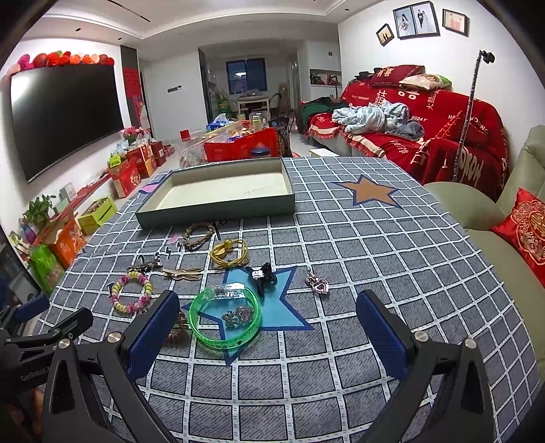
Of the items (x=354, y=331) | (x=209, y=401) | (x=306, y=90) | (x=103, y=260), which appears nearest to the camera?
(x=209, y=401)

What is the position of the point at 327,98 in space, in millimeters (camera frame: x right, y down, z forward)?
(901, -1978, 2543)

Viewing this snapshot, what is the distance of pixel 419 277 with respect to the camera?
21.0 cm

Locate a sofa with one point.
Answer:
(425, 136)

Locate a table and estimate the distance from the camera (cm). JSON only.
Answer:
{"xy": [340, 238], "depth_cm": 28.4}

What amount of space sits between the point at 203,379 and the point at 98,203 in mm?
2058

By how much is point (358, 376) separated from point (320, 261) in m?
0.147

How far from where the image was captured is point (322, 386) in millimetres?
135

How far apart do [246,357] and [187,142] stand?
1.067 metres

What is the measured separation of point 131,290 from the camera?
23.1 cm

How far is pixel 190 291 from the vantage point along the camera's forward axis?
23.0 cm

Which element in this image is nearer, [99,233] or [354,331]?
[354,331]

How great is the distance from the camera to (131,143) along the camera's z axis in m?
2.294

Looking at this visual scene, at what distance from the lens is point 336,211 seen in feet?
1.118

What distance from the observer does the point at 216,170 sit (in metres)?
0.492

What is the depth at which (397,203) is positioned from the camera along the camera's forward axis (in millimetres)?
349

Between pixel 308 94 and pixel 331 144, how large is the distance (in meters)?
3.117

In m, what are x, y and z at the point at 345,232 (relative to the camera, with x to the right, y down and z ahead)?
(0.116, -0.001, 0.293)

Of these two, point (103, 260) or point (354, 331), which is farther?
point (103, 260)
